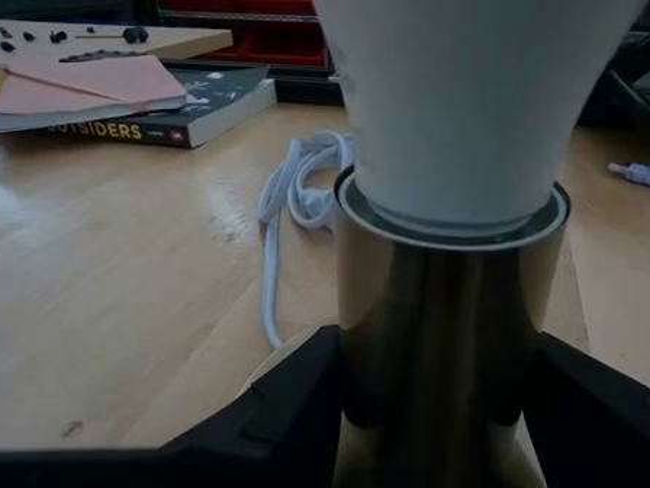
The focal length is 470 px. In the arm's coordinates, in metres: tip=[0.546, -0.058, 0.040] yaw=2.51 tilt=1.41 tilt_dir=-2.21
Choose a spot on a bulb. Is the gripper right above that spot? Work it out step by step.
Bulb: at (469, 73)
Where the gripper would land: (418, 444)
Error right in the image ≈ -0.004 m
Error up in the image ≈ -0.025 m (measured parallel to the ground, though from here the point appears above the landing spot)
Image right, in the arm's axes = (cos(yaw), sin(yaw)) = (cos(2.51), sin(2.51)) = (-0.807, 0.590)
Image up, in the arm's axes = (-sin(yaw), cos(yaw)) = (-0.590, -0.807)
Move = error right × image right + error up × image up = -0.004 × (-0.807, 0.590) + (-0.025) × (-0.590, -0.807) = (0.018, 0.018) m
Goal = tip + move = (0.546, -0.058) + (0.018, 0.018) = (0.564, -0.040) m
Length of the move = √(0.018² + 0.018²) = 0.025 m
Lined up (within 0.02 m)? 0.025 ≥ 0.02, so no
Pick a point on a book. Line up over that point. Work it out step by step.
Book: at (38, 95)
Where the gripper would land: (418, 444)
Error right in the image ≈ -0.262 m
Error up in the image ≈ 0.260 m
Image right, in the arm's axes = (cos(yaw), sin(yaw)) = (cos(2.51), sin(2.51)) = (-0.807, 0.590)
Image up, in the arm's axes = (-sin(yaw), cos(yaw)) = (-0.590, -0.807)
Move = error right × image right + error up × image up = -0.262 × (-0.807, 0.590) + 0.260 × (-0.590, -0.807) = (0.058, -0.364) m
Goal = tip + move = (0.546, -0.058) + (0.058, -0.364) = (0.604, -0.422) m
Length of the move = √(0.058² + (-0.364)²) = 0.369 m
Lined up before moving (within 0.02 m)? 0.369 ≥ 0.02, so no
